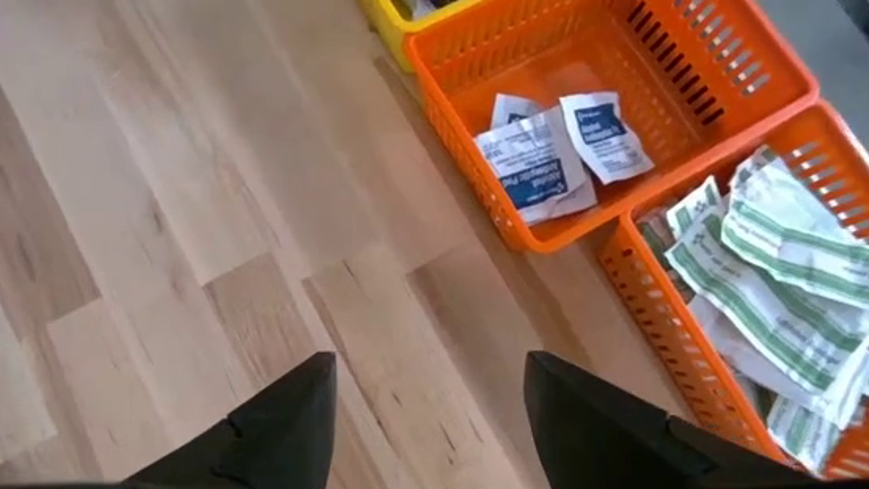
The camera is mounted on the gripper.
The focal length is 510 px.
1. Drag the orange tray at pixel (700, 65) horizontally toward the nearest side edge of the frame. Which of its sides is at the front, right or left?
right
2. If every pixel's y were replaced by height minus y, which side would the orange tray at pixel (700, 65) land on, right or left?
right
3. Does the green-and-white strip packet at pixel (805, 433) lie within pixel columns width / 2 to width?
yes
